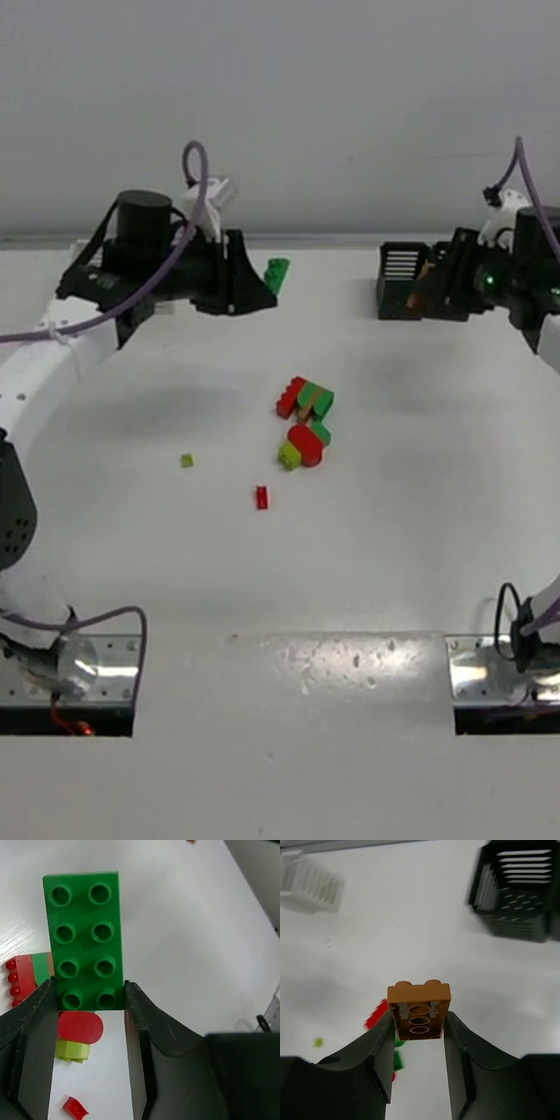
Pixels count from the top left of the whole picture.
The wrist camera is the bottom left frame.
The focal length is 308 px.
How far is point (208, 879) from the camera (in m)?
0.607
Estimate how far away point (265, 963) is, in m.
0.657
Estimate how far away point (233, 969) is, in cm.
59.7
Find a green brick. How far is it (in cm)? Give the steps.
Location: (83, 941)
Endpoints: (80, 874), (86, 1011)
Size in pixels = √((86 − 80)² + (1011 − 874)²) = 137 px
Actual size ≈ 6.2 cm
Distance = focal length × actual size ÷ size in pixels = 308 × 6.2 ÷ 137 = 13.9 cm
